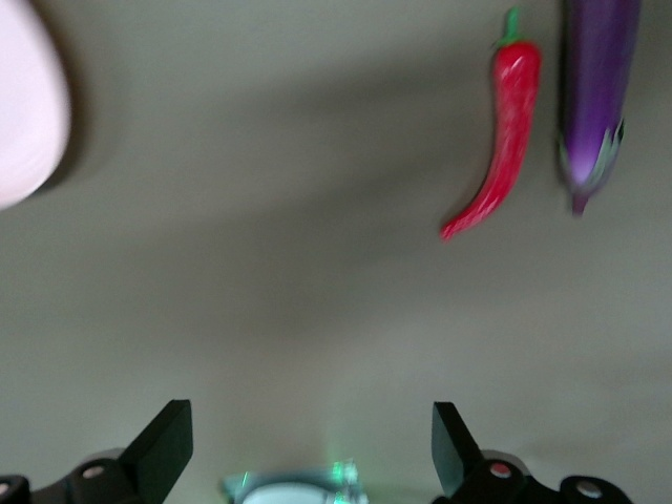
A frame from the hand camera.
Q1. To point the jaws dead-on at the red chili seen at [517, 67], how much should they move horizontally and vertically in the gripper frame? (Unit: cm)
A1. Right by 13.0 cm / up by 17.9 cm

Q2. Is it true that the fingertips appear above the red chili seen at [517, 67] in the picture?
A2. No

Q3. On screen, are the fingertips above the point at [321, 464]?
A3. Yes

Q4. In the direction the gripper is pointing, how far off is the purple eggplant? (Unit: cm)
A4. 10.4 cm

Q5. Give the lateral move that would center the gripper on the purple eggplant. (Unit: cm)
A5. Right by 17.3 cm

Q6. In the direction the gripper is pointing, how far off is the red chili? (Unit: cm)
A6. 12.4 cm

